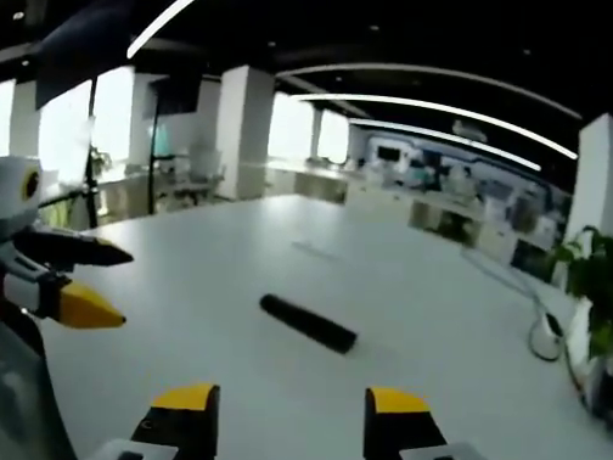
What distance separates the spot at column 329, row 146 from the spot at column 252, row 449 in feet? About 17.4 feet
How far is the spot at column 286, row 110 from the spot at column 223, row 107 in feet? About 4.0 feet
Distance of the spot at column 412, row 129 relative to the spot at column 302, row 314 in feet? About 17.1 feet
